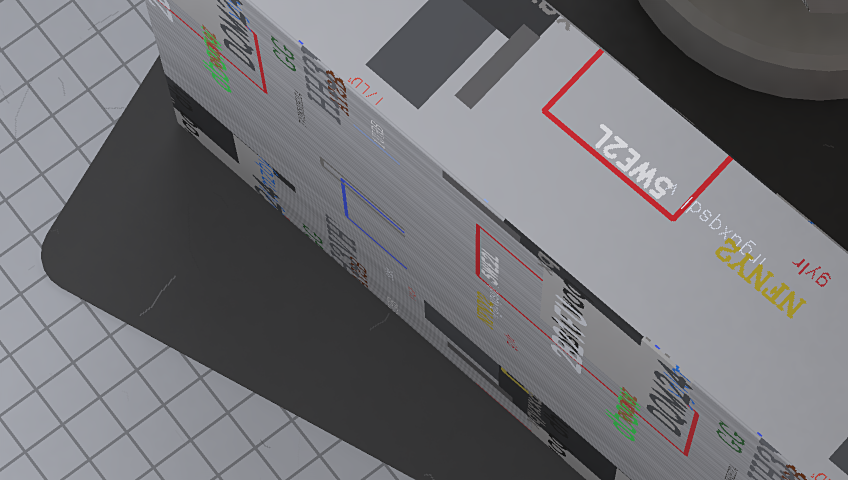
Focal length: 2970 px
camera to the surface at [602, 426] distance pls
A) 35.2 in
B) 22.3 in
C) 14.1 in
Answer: A)
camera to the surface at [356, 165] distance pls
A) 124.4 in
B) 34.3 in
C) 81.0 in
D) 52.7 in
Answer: B)
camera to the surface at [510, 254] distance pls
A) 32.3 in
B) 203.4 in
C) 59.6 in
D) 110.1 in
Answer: A)
